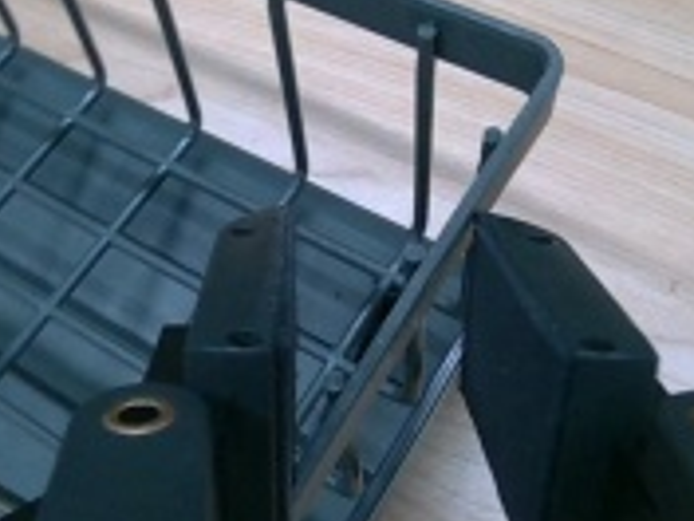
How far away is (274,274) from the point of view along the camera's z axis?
0.290ft

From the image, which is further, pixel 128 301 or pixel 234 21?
pixel 234 21

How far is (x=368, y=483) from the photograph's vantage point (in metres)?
0.174

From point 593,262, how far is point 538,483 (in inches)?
5.49

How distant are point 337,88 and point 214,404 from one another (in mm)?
180

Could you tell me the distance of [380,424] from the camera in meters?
0.189

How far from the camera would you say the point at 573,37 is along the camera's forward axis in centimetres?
25.0

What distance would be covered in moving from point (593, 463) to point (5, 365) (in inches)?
6.21

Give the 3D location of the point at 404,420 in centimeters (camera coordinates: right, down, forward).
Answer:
(1.2, 3.5, 18.8)

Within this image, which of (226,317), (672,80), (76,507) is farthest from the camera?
(672,80)

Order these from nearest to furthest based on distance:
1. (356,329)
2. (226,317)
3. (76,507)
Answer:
(76,507) → (226,317) → (356,329)

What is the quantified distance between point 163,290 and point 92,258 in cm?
1.9

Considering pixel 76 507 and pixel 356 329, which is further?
pixel 356 329

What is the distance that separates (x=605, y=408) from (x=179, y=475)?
3.9cm

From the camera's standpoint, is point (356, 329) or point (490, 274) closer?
point (490, 274)

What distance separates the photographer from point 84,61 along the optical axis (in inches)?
10.06

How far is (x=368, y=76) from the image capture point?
0.247 m

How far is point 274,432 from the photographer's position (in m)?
0.078

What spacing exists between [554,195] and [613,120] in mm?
30

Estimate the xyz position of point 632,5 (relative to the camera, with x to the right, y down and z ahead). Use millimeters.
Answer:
(84, -75, 255)

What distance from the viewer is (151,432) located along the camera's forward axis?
0.069 m

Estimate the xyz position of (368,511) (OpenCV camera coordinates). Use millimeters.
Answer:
(4, 48, 166)

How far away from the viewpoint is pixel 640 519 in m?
0.077
